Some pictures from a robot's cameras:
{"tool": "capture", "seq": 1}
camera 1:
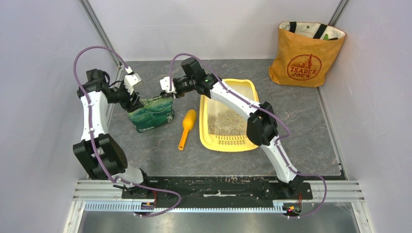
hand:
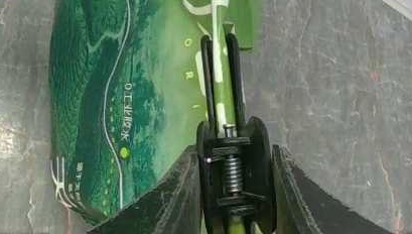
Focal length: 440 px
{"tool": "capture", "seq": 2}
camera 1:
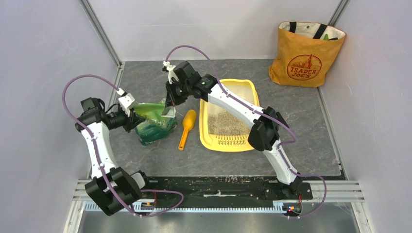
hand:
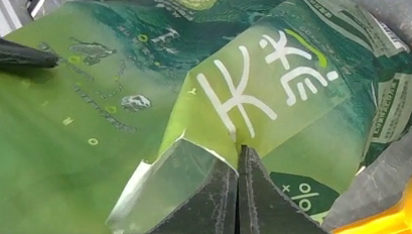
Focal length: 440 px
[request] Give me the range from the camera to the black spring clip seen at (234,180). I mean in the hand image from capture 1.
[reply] Approximately 5.7 in.
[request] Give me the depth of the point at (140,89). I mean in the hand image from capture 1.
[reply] Approximately 7.9 in.
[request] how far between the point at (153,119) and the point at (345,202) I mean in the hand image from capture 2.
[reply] Approximately 7.7 in.
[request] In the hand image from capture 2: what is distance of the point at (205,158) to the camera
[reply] Depth: 5.5 in.
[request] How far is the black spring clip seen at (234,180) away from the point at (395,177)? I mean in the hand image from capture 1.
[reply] I get 13.9 in.
